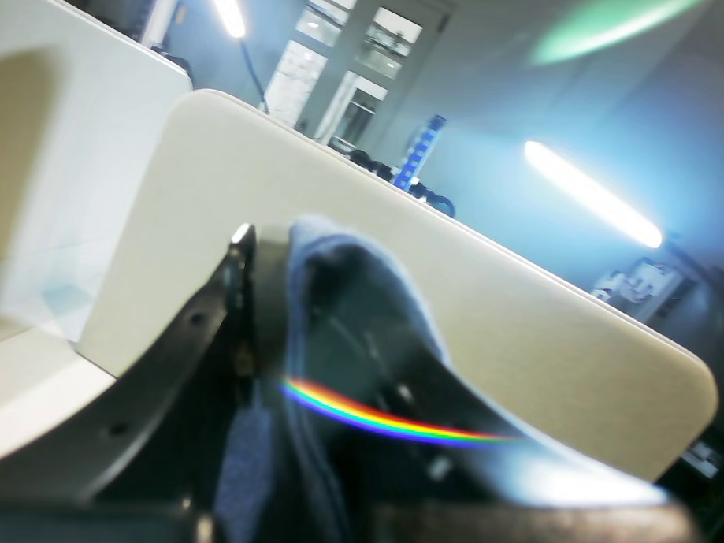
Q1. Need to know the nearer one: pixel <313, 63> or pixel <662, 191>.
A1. pixel <662, 191>

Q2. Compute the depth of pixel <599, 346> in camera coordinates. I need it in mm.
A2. 490 millimetres

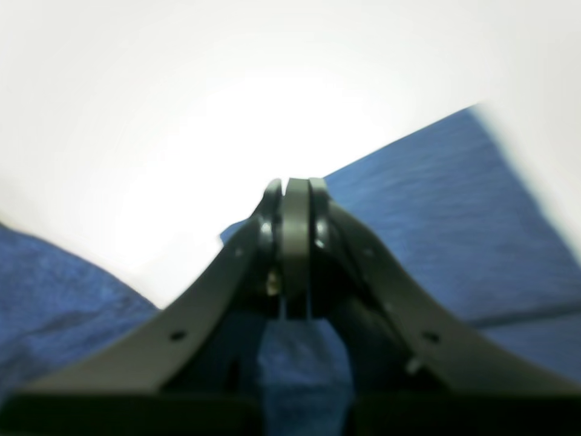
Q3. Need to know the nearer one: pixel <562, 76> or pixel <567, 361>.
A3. pixel <567, 361>

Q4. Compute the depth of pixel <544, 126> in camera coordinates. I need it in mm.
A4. 170 millimetres

